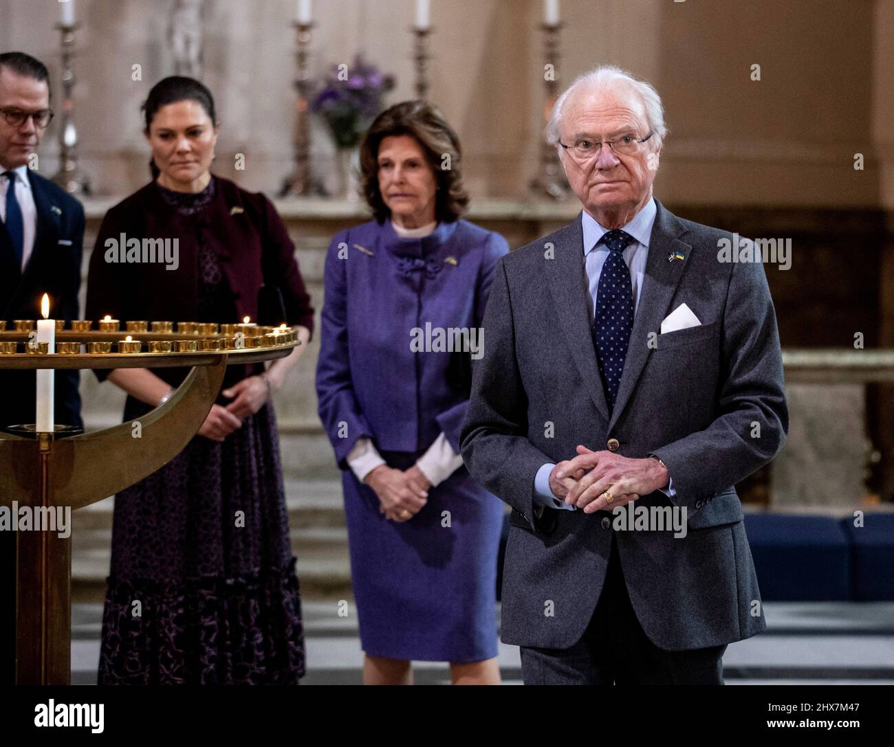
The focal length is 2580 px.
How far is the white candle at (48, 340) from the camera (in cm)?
521.9
